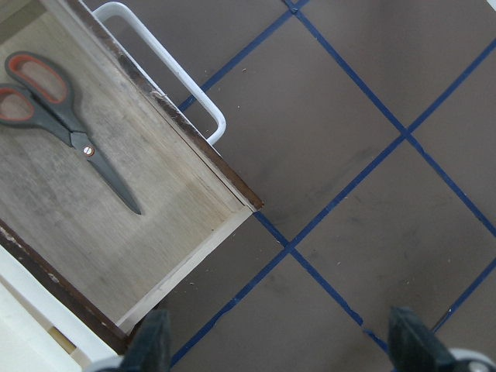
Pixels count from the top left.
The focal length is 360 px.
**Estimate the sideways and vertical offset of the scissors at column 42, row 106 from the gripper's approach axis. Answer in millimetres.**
The gripper should go 218 mm to the left and 116 mm up.

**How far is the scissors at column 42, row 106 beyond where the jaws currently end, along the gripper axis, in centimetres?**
20.3 cm ahead.

